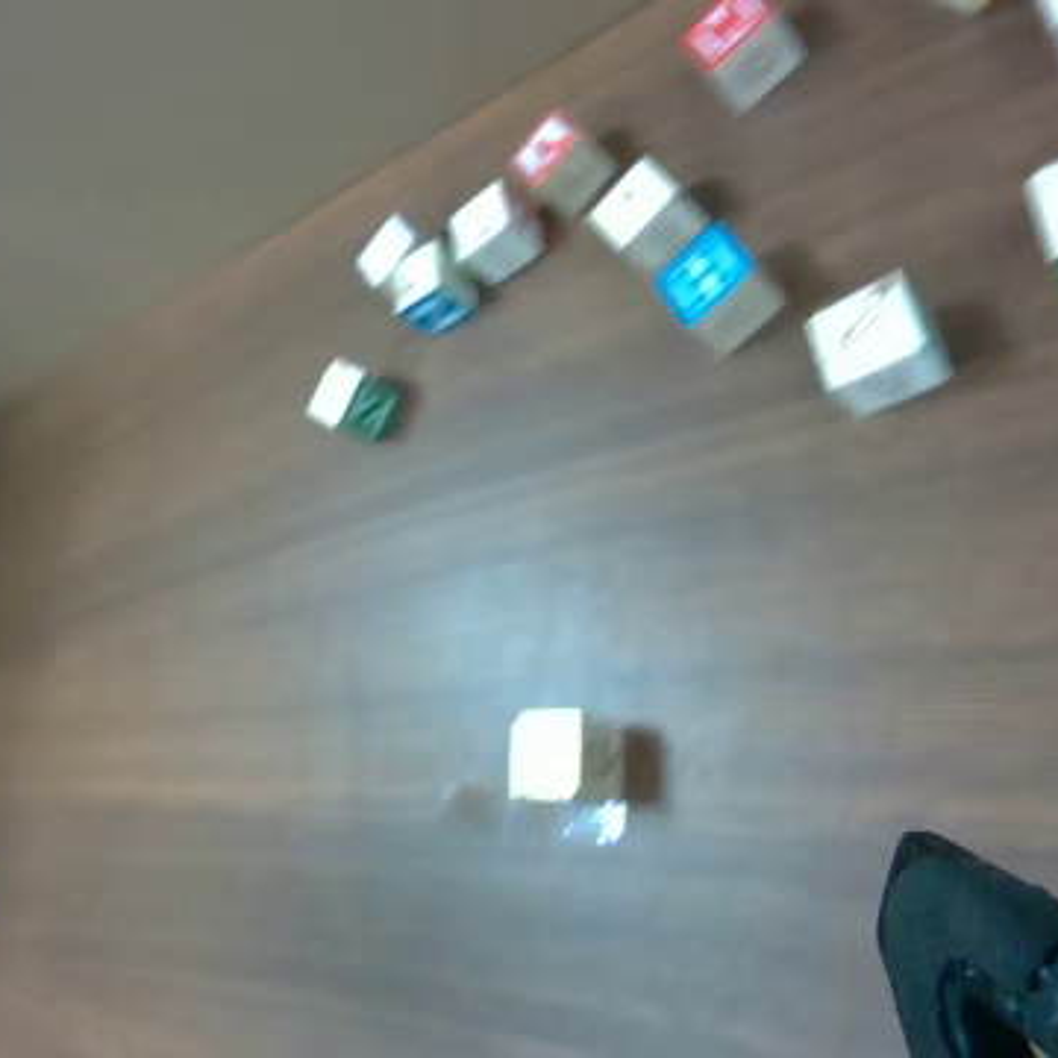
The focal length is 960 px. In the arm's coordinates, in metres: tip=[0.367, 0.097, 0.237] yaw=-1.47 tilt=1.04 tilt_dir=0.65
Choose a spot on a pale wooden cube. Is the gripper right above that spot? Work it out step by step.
Pale wooden cube: pixel (495, 224)
Where the gripper would land: (1018, 908)
Offset right in the picture: about -0.154 m
Offset up in the picture: about 0.307 m
Picture right, in the arm's axes = (cos(yaw), sin(yaw)) = (cos(-1.47), sin(-1.47)) = (0.101, -0.995)
Picture up, in the arm's axes = (-sin(yaw), cos(yaw)) = (0.995, 0.101)
Move = offset right * picture right + offset up * picture up = -0.154 * (0.101, -0.995) + 0.307 * (0.995, 0.101) = (0.290, 0.184) m
New position = tip + move = (0.367, 0.097) + (0.290, 0.184) = (0.657, 0.281) m
Length of the move = sqrt(0.290^2 + 0.184^2) = 0.343 m
Lined up (within 0.02 m)? 0.343 >= 0.02, so no
